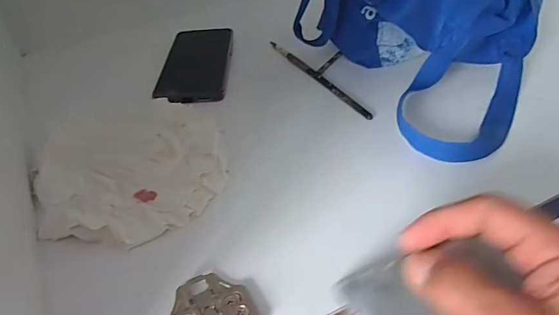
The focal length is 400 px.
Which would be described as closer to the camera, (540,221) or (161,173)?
(540,221)

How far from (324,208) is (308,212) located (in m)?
0.014

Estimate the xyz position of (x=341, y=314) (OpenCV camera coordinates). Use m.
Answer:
(0.037, 0.094, 0.234)

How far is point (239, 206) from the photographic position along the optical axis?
31.1 centimetres

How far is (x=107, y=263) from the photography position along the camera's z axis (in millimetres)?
265

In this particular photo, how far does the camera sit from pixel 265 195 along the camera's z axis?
0.325 meters

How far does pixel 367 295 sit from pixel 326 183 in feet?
0.401

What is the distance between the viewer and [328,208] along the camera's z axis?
0.324 m

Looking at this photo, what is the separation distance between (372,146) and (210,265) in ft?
0.605

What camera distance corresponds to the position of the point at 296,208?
0.321m

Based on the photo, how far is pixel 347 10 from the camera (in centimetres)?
43.0

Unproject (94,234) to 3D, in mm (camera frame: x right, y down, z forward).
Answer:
(-136, 57, 281)

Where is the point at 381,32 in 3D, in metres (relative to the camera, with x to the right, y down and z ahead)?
(0.108, -0.132, 0.442)

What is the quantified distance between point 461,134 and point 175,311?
259 millimetres

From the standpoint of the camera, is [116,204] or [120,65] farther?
[120,65]

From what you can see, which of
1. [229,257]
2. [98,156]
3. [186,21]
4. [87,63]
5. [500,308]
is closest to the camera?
[500,308]

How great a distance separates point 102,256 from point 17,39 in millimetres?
436

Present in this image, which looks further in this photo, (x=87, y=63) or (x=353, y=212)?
(x=87, y=63)

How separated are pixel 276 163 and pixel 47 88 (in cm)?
42.8

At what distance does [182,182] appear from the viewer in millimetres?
317

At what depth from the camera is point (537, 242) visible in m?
0.194

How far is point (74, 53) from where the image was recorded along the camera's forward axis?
0.632m

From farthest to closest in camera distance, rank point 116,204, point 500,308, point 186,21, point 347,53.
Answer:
point 186,21
point 347,53
point 116,204
point 500,308
